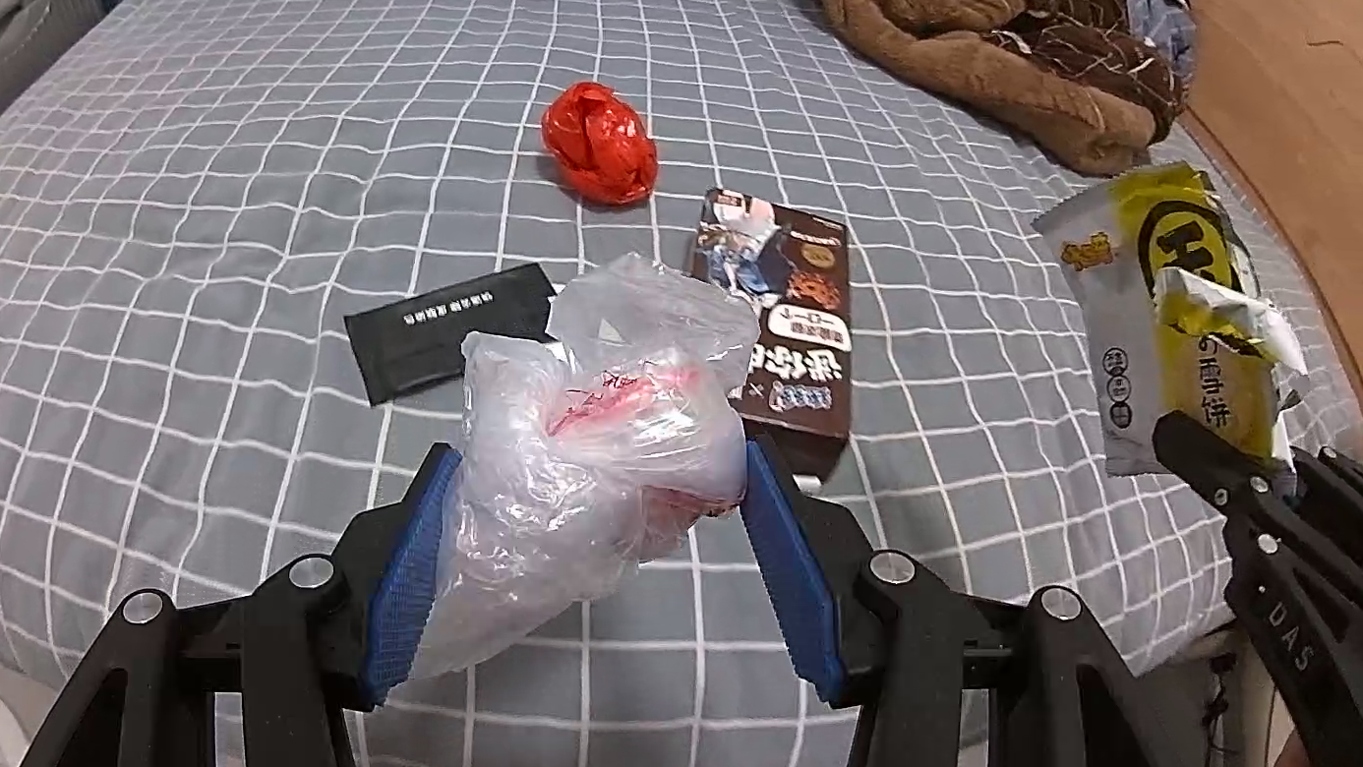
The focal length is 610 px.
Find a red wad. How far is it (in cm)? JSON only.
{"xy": [602, 141], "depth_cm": 37.1}
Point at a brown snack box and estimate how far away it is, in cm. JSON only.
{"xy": [792, 325], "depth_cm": 29.2}
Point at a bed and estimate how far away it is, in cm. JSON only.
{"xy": [211, 139], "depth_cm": 42.3}
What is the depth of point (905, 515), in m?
0.271
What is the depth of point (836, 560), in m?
0.078
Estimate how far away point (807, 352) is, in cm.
28.2
